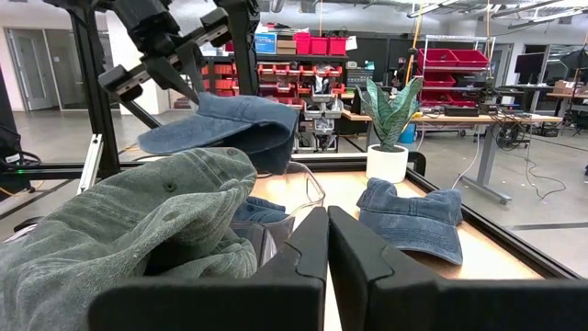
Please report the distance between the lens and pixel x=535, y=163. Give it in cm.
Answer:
Looks like 384 centimetres.
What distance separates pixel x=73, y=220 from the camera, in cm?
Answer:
Close to 20 centimetres.
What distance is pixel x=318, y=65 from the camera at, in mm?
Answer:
Somewhere near 2267 millimetres.
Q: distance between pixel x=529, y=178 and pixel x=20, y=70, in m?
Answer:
Looks like 7.10 metres.
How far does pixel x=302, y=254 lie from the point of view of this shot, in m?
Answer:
0.07 metres.
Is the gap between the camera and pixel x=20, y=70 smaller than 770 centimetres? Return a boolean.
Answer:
true
